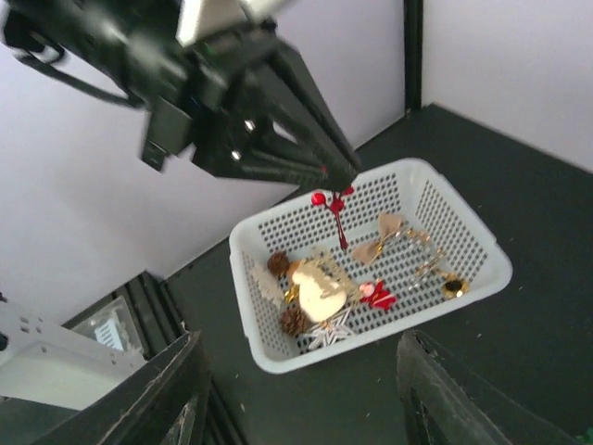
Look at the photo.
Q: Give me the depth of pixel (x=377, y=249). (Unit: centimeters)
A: 61.3
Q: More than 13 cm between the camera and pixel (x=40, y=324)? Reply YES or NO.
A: YES.
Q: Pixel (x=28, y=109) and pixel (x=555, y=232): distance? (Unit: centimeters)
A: 79.3
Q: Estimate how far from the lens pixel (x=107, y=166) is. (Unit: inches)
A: 22.6
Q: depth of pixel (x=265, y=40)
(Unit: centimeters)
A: 18.4
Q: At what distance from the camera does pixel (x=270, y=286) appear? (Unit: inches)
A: 23.4
